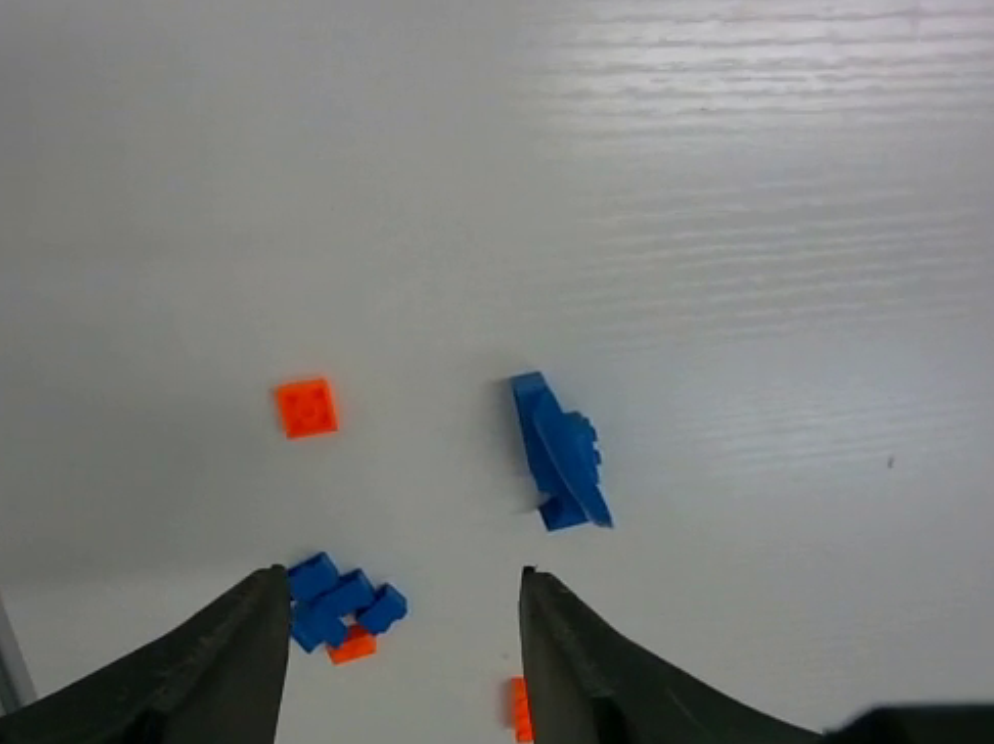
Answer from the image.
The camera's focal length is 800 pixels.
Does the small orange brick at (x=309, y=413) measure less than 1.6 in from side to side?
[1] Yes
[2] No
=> [1]
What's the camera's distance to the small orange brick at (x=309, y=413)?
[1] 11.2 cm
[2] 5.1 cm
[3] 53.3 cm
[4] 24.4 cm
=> [4]
